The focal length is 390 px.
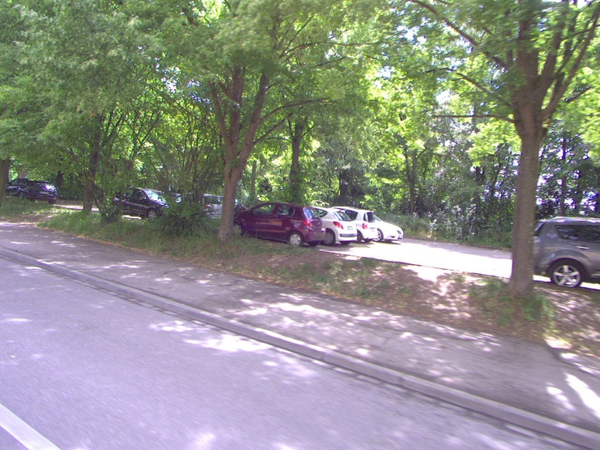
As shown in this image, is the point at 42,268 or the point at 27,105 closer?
the point at 42,268

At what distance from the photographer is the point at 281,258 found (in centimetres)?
1091

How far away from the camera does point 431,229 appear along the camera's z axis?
91.0ft

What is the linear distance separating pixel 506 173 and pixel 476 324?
23340 millimetres

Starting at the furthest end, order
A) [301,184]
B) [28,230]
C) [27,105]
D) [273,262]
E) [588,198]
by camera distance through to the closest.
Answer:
[588,198] → [301,184] → [28,230] → [27,105] → [273,262]

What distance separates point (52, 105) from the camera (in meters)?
10.8

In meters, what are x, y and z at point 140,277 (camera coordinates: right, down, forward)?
(-3.22, 1.02, 8.02)

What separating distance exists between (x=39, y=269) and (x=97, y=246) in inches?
135

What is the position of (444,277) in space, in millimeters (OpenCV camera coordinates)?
(3502, 1209, 9188)

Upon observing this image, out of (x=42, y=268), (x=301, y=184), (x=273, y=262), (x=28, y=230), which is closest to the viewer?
(x=42, y=268)

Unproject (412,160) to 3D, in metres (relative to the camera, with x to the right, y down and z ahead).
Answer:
(8.50, -4.74, 29.00)

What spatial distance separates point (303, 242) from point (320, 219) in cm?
112

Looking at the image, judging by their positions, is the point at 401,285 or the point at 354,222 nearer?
the point at 401,285

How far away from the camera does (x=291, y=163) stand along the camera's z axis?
70.1 ft

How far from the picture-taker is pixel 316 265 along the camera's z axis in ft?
33.3

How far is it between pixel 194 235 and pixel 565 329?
10539mm

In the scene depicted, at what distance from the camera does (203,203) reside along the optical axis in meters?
13.9

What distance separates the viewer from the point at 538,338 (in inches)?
239

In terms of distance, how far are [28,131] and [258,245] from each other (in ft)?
24.4

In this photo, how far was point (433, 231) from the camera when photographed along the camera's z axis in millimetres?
27016

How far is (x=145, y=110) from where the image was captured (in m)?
12.4

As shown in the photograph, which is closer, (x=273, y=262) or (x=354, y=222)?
(x=273, y=262)

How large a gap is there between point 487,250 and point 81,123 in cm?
2026
